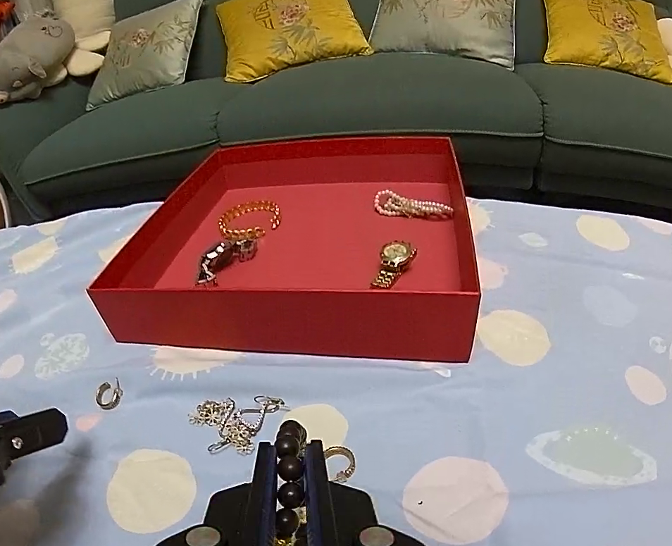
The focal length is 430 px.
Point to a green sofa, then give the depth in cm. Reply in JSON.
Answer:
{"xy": [430, 117], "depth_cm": 82.7}

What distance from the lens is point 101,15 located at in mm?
1414

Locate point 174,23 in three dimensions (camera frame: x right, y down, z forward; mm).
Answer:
(-501, -857, 1207)

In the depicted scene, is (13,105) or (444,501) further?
(13,105)

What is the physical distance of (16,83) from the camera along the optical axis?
1.00 meters

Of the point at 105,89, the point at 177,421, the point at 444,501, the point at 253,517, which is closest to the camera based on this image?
the point at 253,517

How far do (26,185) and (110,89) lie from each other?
43.3 cm

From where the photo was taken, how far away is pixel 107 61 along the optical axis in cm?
126.3

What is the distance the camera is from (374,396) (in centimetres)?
22.3

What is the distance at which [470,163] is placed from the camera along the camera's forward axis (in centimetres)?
88.7

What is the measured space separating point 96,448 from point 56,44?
1.53 meters

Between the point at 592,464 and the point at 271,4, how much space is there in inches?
53.90

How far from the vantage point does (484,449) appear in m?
0.19

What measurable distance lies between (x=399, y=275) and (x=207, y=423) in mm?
164

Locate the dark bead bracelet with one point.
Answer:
(289,490)

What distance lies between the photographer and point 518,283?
11.28 inches

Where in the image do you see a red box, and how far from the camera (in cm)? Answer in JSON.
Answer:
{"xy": [289, 314], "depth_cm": 23.3}

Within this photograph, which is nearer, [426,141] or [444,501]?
[444,501]

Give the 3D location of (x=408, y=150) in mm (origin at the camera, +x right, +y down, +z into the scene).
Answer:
(72, -120, 407)

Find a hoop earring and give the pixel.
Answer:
(110, 392)

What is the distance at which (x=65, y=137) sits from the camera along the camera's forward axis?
106.6cm
